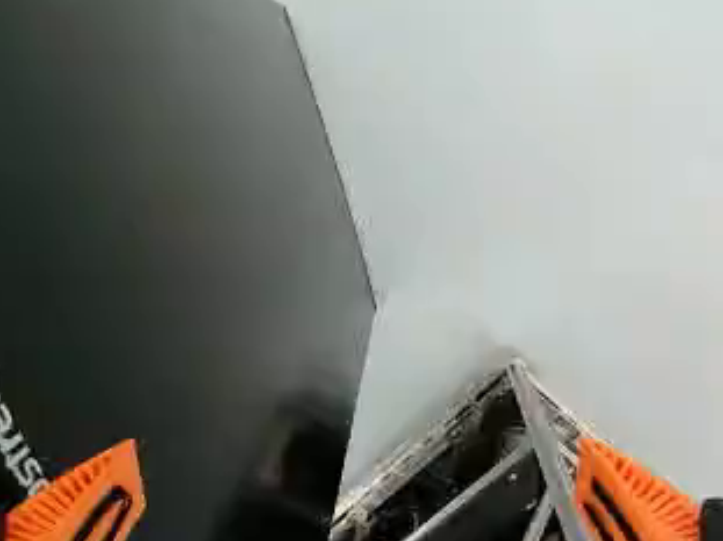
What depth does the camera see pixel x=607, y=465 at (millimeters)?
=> approx. 153mm
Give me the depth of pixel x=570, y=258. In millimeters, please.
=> approx. 877mm
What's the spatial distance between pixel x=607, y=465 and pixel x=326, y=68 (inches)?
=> approx. 30.4in
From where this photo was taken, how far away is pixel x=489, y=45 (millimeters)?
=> approx. 816mm
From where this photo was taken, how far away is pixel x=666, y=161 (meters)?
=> approx. 0.838m
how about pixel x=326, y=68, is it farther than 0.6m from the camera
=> yes
